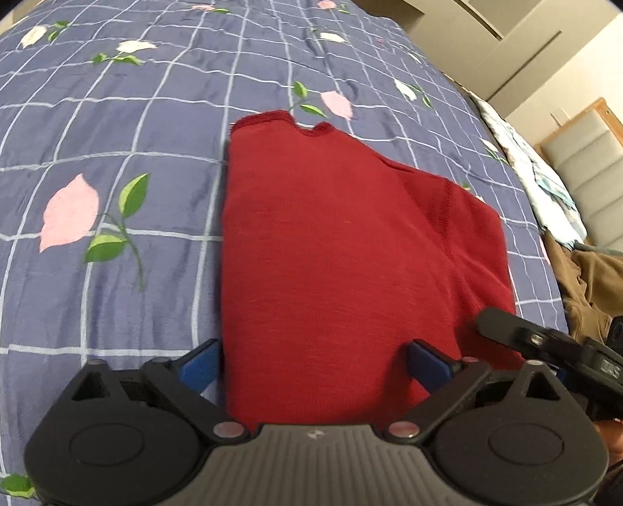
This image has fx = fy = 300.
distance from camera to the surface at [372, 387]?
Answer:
4.7 inches
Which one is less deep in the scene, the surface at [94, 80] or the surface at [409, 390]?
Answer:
The surface at [409, 390]
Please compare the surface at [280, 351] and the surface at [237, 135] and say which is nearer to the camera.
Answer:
The surface at [280, 351]
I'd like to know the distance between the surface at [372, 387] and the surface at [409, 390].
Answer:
0.8 inches
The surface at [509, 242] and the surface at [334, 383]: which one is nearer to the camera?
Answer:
The surface at [334, 383]
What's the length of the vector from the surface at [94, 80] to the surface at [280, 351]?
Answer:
11.3 inches
